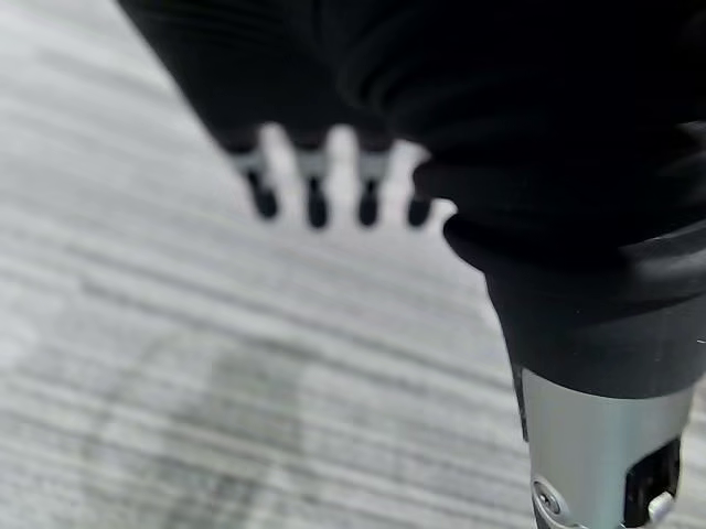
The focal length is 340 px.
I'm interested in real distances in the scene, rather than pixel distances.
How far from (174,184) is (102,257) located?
4.67 inches

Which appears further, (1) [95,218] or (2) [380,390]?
(1) [95,218]

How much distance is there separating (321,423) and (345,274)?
157 millimetres

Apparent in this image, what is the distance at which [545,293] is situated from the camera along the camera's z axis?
77 mm

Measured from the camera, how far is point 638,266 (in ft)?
0.22

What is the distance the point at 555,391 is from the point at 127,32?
30.46 inches

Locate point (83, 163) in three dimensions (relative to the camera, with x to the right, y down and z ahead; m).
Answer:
(-0.317, -0.139, 0.395)

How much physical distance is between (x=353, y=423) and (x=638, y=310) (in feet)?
0.87

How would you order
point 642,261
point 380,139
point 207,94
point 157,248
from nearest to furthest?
point 642,261, point 207,94, point 380,139, point 157,248

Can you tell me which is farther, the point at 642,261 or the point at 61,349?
the point at 61,349

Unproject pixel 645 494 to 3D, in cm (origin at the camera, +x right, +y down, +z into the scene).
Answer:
(7.7, 5.6, 9.2)

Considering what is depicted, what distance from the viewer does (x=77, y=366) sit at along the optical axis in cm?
28.2

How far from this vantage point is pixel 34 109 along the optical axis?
1.395 ft

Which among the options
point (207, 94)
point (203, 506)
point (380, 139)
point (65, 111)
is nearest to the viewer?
point (207, 94)

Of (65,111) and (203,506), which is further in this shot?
(65,111)

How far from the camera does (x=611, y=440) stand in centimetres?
8.7

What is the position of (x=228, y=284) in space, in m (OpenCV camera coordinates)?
(-0.133, 0.000, 0.348)

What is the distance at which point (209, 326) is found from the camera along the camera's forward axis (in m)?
0.32

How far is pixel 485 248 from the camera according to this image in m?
0.08

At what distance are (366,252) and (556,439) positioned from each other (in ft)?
1.06

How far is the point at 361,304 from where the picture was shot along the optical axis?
0.37 m

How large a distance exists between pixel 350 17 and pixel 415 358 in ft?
1.02

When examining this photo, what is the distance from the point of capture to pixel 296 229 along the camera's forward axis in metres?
0.40
